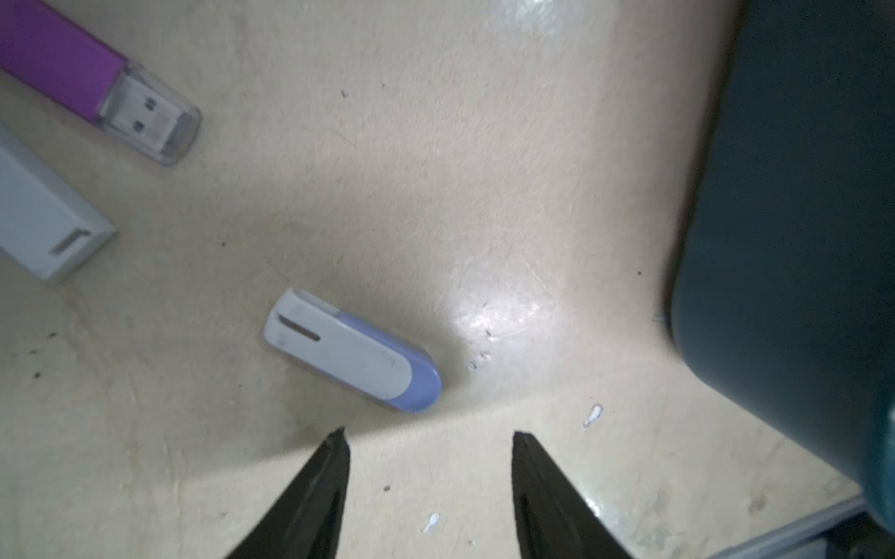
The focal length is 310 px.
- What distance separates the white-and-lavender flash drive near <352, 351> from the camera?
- roughly 3.9 inches
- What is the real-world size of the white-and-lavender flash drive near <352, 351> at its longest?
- roughly 2.4 inches
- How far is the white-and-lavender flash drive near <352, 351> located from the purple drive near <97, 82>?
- roughly 3.5 inches
